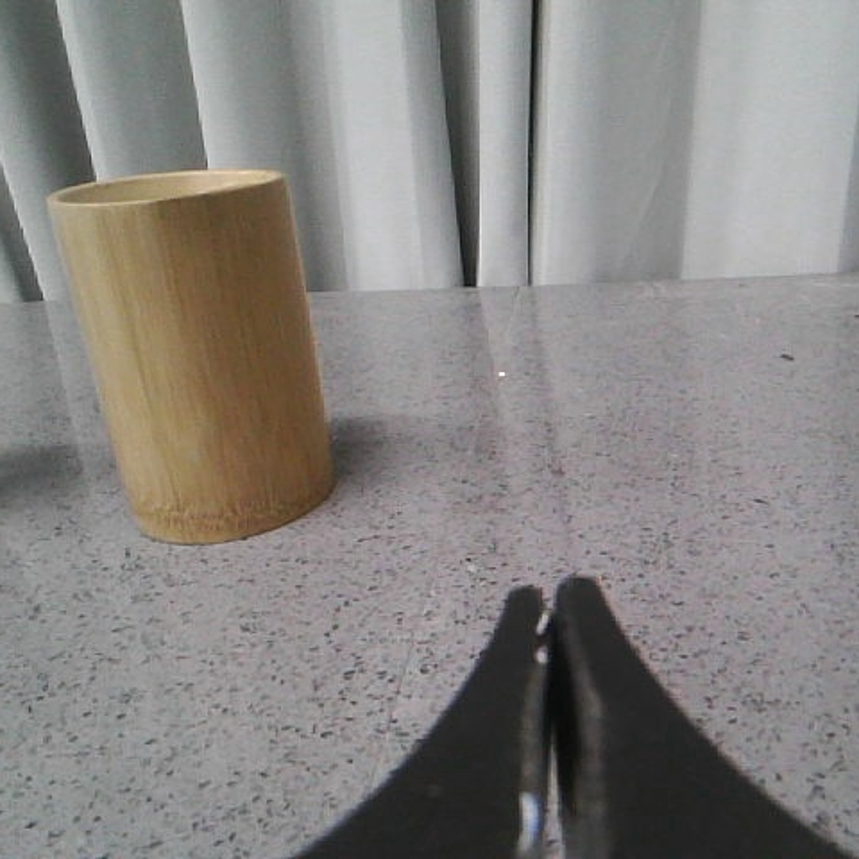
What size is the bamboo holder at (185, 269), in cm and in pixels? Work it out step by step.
Real span: about 14.8 cm
Edges: (163, 174), (236, 537)
Span in pixels = sqrt((236 - 163)^2 + (537 - 174)^2) = 370 px
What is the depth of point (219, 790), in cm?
22.2
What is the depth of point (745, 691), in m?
0.246
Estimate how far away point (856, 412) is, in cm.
42.3
